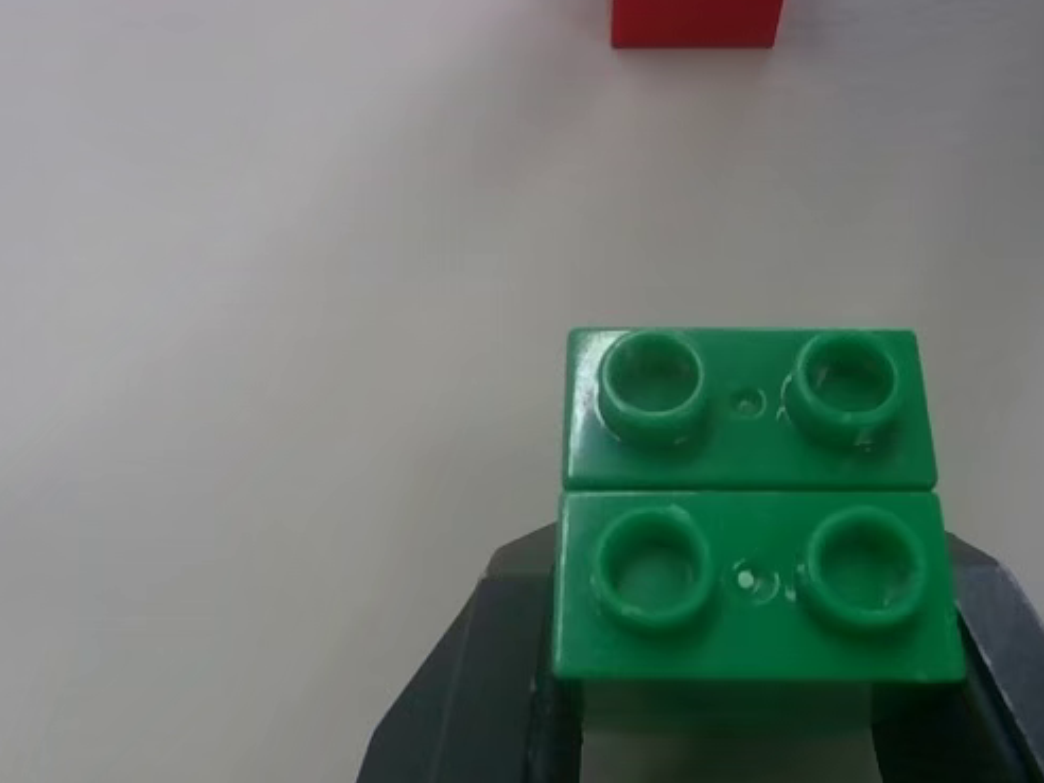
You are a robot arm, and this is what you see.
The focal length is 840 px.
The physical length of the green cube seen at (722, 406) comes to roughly 34 mm.
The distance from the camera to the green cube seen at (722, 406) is 78 mm.
